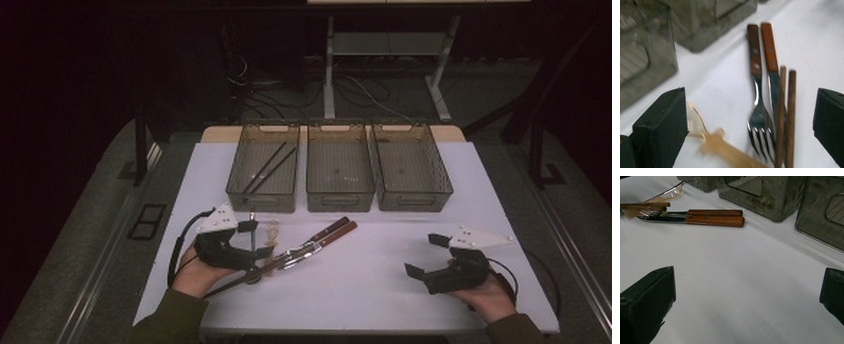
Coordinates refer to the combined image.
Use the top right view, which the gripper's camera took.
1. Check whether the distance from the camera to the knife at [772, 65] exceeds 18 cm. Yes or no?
yes
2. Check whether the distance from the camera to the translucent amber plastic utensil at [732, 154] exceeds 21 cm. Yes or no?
no
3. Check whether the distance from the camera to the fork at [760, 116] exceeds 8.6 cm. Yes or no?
yes
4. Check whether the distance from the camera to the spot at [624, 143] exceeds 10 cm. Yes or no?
no
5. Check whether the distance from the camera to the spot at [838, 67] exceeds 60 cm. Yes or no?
no
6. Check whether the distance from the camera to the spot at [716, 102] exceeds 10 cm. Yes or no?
yes
